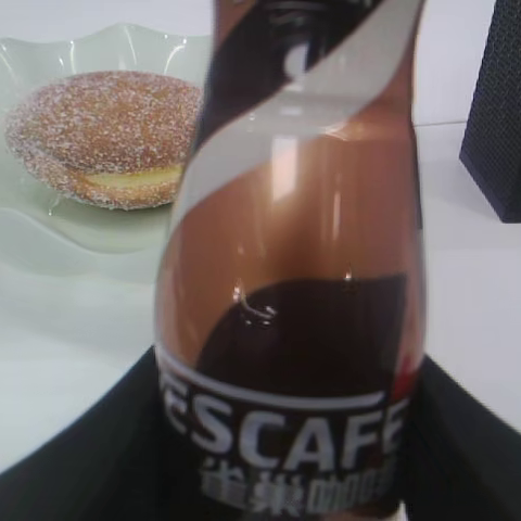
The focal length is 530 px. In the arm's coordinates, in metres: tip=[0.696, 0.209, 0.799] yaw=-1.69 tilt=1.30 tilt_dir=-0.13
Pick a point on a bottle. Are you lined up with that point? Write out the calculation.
Bottle: at (296, 272)
Spot straight below the gripper: (284, 383)
Error right in the picture ≈ -0.001 m
Error up in the picture ≈ -0.018 m, after correcting for the viewing angle (in raw pixels, the point is above the landing spot)
Picture right, in the arm's axes = (cos(yaw), sin(yaw)) = (cos(-1.69), sin(-1.69)) = (-0.119, -0.993)
Picture up, in the arm's axes = (-sin(yaw), cos(yaw)) = (0.993, -0.119)
Move = error right * picture right + error up * picture up = -0.001 * (-0.119, -0.993) + (-0.018) * (0.993, -0.119) = (-0.018, 0.003) m
Target = tip + move = (0.696, 0.209) + (-0.018, 0.003) = (0.678, 0.212) m
Distance to move = sqrt((-0.018)^2 + 0.003^2) = 0.018 m
Lined up (within 0.02 m)? 0.018 < 0.02, so yes
